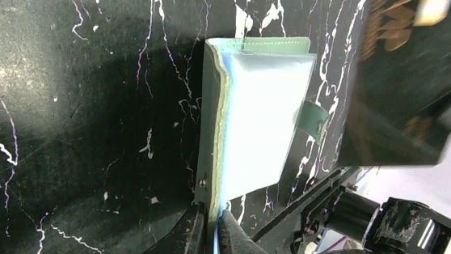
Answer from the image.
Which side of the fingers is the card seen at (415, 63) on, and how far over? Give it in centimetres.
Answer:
right: 8.7
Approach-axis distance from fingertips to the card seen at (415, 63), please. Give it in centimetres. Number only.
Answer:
4.7
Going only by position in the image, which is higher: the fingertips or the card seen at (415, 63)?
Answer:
the card seen at (415, 63)
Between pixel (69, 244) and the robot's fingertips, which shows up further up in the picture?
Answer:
the robot's fingertips
